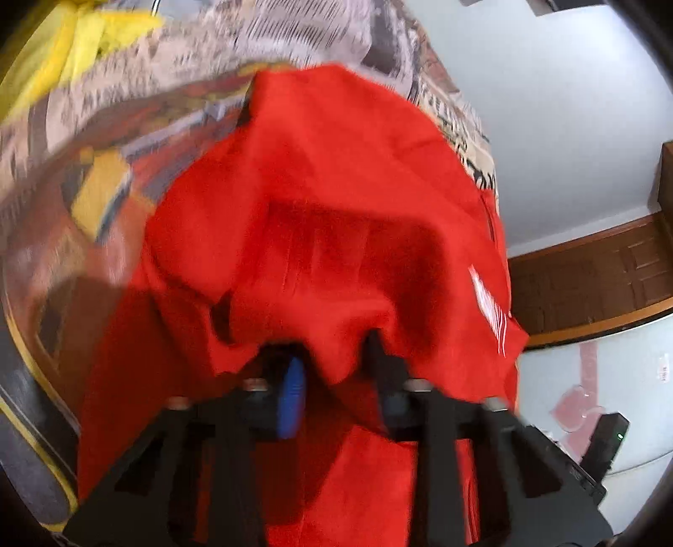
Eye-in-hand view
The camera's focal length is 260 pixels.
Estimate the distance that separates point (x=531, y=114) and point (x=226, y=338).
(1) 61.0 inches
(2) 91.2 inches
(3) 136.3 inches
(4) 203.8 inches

1

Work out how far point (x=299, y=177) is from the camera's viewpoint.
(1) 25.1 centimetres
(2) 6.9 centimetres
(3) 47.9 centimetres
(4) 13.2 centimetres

4

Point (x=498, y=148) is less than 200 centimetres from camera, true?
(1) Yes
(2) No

1

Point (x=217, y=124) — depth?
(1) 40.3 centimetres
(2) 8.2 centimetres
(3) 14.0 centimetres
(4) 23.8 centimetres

3

